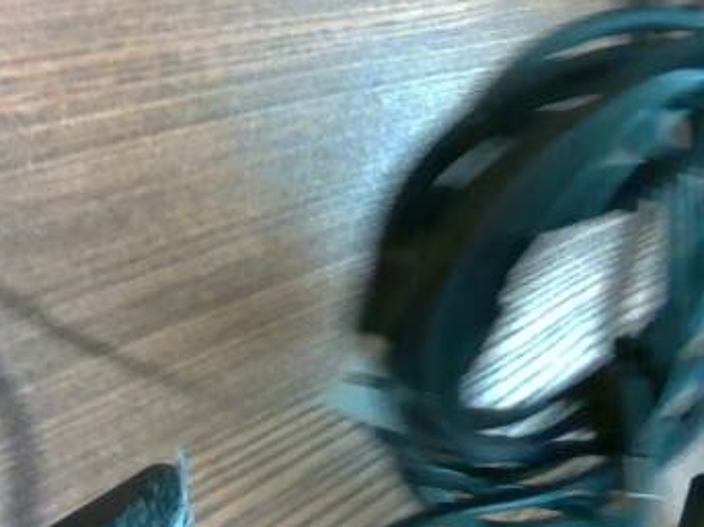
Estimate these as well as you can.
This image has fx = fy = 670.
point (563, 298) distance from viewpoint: 34 cm
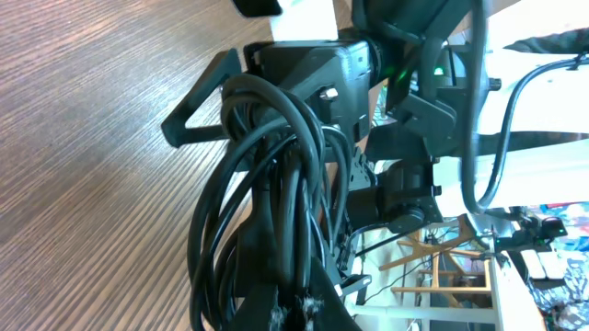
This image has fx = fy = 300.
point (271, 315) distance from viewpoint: 6 cm
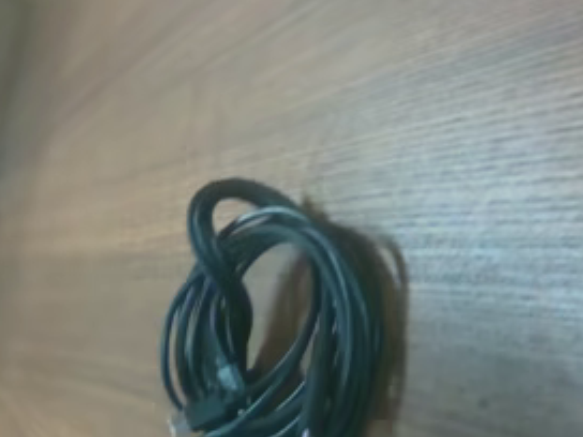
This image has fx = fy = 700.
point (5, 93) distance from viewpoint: 91 cm
